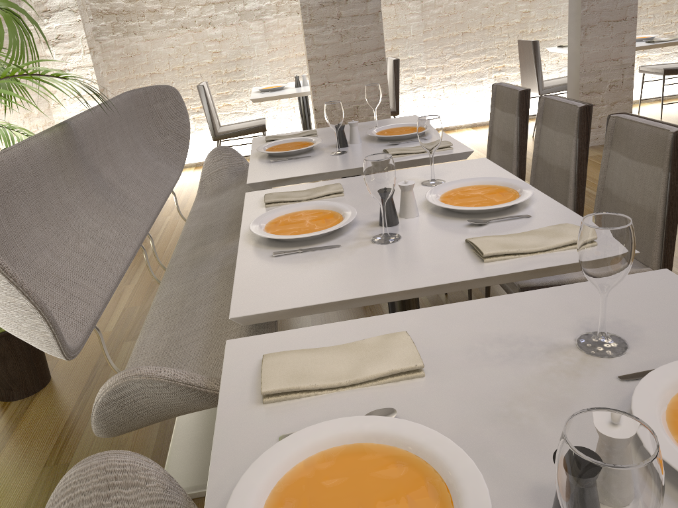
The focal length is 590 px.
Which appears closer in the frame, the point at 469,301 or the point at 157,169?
the point at 469,301

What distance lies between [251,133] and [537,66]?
2753mm

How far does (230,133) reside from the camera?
5.39 meters

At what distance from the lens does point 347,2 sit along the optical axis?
4545 mm

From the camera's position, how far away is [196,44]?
233 inches

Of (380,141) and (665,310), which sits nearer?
(665,310)

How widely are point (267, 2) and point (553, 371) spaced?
5.61 m

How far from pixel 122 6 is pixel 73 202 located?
172 inches

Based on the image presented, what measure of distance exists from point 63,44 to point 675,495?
4.78 meters

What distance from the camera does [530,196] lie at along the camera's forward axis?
5.52 ft

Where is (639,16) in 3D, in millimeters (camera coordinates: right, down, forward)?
(3249, -2297, 6334)

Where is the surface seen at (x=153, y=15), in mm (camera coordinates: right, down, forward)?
(-1829, -2109, 5779)

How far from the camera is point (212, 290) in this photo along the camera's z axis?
2101 millimetres

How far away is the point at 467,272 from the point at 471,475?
66cm

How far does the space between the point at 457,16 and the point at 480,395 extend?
5.84 meters

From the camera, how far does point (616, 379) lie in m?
0.92

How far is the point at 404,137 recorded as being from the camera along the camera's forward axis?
274cm

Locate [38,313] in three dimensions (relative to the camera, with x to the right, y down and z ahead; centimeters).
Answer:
(-61, 17, 120)

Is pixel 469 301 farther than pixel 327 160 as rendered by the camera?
No

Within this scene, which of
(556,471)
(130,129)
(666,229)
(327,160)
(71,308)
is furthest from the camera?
(130,129)

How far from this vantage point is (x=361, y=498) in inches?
28.8

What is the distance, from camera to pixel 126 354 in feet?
8.86

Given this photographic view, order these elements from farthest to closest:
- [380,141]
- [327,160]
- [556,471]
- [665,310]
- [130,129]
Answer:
[130,129]
[380,141]
[327,160]
[665,310]
[556,471]
